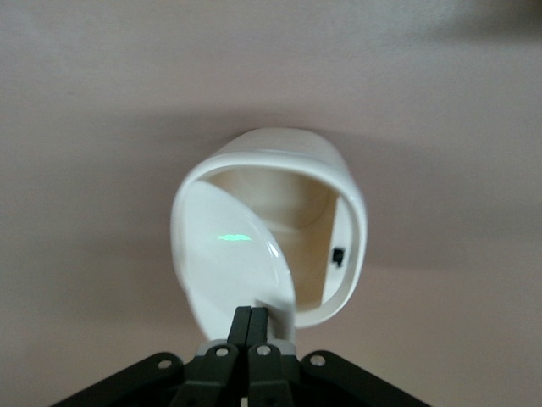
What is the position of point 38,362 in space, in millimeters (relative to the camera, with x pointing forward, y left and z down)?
(515, 376, 252)

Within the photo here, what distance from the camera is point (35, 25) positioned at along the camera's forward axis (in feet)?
1.020

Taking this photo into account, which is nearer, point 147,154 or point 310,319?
point 310,319

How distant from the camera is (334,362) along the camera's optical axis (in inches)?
3.92

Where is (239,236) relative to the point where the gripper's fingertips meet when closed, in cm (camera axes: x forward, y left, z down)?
(2.7, 1.0, -3.5)

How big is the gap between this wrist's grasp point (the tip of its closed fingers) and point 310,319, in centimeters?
9.9

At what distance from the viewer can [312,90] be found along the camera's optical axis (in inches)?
11.94

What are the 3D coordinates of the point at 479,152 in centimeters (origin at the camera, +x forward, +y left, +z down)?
(30.7, -19.4, -4.9)

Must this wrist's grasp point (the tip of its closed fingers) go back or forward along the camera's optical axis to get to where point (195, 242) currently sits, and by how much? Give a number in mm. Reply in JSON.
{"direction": "forward", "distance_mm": 47}

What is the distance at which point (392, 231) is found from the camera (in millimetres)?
350

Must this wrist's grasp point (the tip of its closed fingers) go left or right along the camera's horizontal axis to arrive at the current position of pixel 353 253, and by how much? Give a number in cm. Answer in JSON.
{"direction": "right", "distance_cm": 6.3}

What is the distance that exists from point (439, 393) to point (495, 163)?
32.1 centimetres

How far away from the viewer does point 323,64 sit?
293 mm

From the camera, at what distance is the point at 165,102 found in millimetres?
325

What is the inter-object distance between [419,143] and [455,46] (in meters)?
0.086

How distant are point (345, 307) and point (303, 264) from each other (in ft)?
0.434

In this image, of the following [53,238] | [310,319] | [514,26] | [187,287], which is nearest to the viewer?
[187,287]

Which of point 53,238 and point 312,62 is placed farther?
point 53,238

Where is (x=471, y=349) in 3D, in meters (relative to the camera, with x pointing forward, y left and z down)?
(0.401, -0.244, 0.181)

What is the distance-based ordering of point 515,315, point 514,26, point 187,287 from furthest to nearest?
point 515,315 → point 514,26 → point 187,287

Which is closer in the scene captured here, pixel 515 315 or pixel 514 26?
pixel 514 26

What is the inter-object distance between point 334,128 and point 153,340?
1.256ft

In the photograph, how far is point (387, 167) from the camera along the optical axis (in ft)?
1.061

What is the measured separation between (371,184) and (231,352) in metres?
0.260

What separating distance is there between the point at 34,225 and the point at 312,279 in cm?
36.3

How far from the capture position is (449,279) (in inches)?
14.38

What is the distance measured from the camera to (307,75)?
0.299 metres
